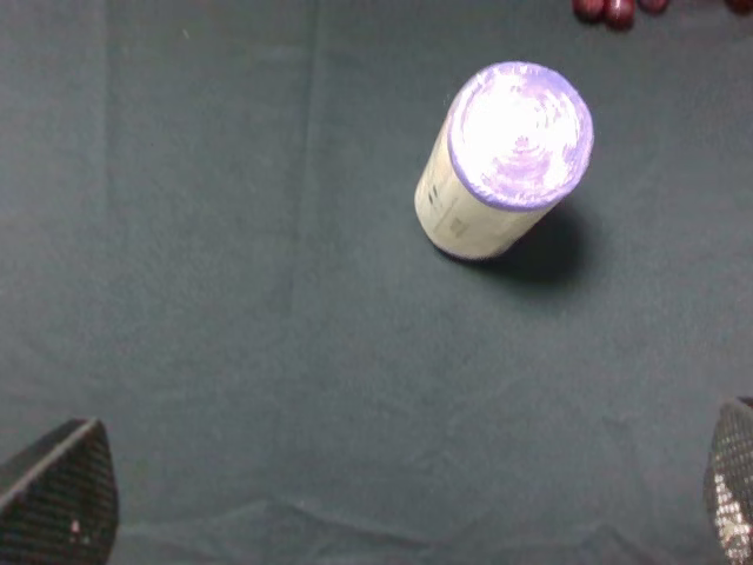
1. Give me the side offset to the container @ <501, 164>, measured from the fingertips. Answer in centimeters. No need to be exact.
5 centimeters to the right
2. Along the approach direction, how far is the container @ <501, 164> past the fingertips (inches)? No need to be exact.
8 inches
